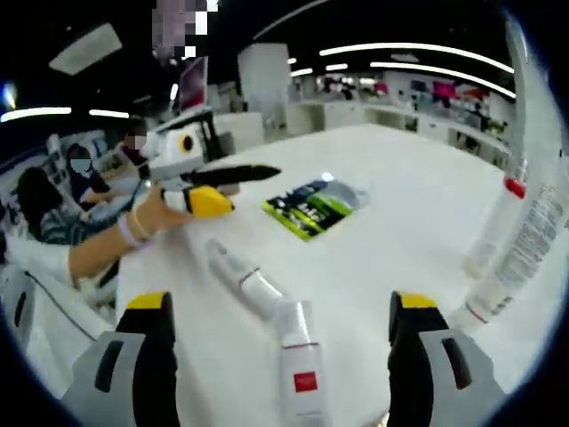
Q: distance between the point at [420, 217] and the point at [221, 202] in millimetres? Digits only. 281
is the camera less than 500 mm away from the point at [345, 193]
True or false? true
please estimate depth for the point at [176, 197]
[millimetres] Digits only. 174
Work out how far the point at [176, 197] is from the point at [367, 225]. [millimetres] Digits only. 242
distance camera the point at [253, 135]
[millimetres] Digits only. 1947
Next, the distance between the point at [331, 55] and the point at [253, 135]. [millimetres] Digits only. 3890
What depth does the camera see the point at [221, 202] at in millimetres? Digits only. 150
